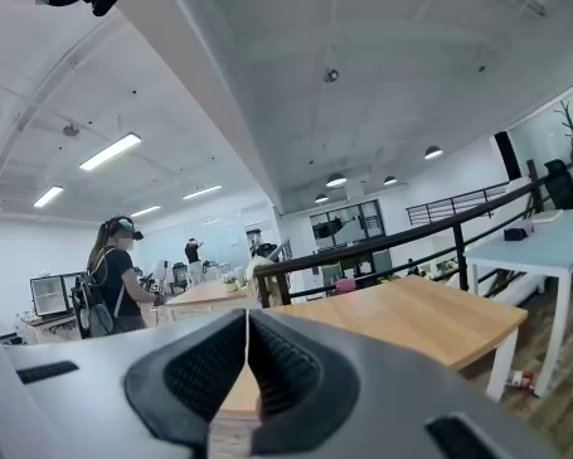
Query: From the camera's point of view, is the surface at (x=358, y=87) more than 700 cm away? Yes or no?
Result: no
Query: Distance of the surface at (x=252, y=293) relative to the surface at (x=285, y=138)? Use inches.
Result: approx. 147.5 in
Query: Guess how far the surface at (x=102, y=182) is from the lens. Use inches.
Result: approx. 135.5 in
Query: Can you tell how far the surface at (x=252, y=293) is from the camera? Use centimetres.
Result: approx. 134.8 cm
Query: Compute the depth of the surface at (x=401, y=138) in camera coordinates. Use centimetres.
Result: approx. 503.1 cm
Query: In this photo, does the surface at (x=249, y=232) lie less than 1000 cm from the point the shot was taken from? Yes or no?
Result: yes
